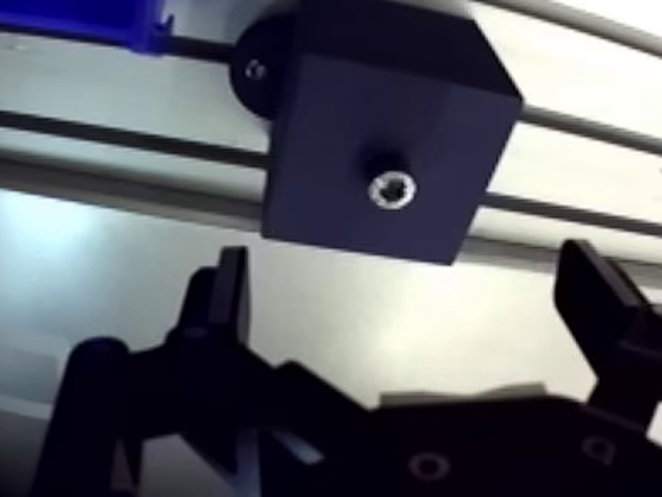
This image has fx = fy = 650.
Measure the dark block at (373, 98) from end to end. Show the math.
Physical size ≈ 9.8 cm
Edges: (343, 249), (393, 1)
Size in the image = √((393 − 343)² + (249 − 1)²) = 253 px
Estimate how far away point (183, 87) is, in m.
0.276
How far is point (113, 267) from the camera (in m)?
0.322
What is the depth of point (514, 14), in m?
0.255
